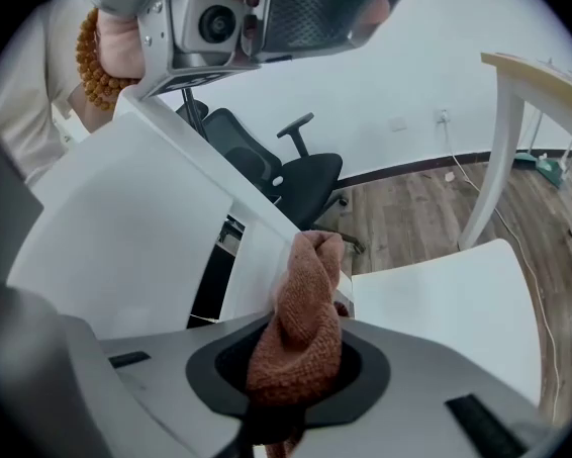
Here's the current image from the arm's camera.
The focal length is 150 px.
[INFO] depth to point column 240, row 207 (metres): 0.123
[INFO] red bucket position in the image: no red bucket visible
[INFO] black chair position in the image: column 296, row 177
